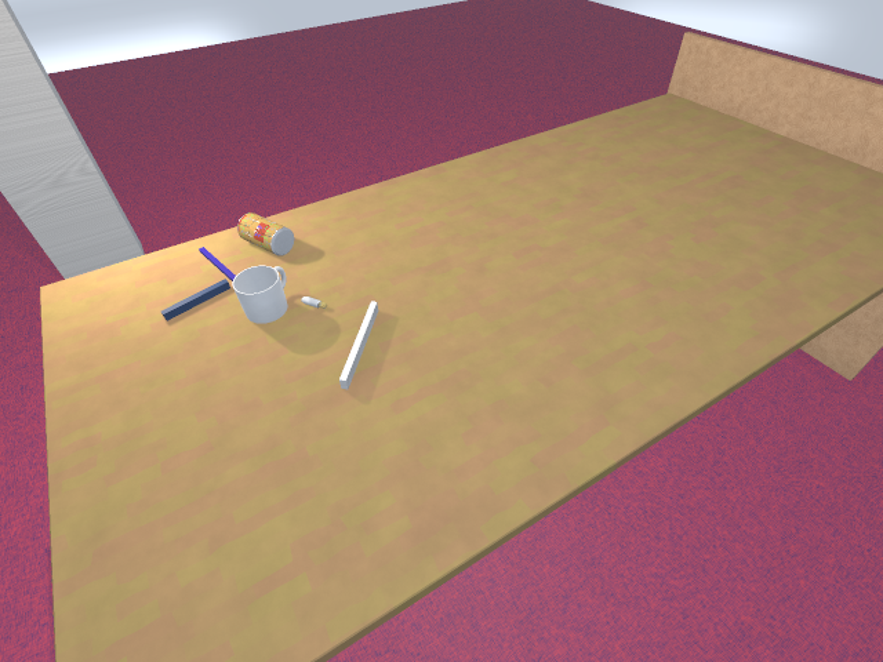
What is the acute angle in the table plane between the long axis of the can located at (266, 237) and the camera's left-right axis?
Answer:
Approximately 35 deg
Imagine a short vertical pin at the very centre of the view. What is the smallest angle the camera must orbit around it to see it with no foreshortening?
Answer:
Approximately 45 deg
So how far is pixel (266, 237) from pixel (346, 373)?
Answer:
Approximately 16.9 inches
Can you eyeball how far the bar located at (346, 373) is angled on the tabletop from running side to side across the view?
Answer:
Approximately 80 deg
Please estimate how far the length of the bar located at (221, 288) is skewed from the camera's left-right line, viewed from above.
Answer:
Approximately 45 deg
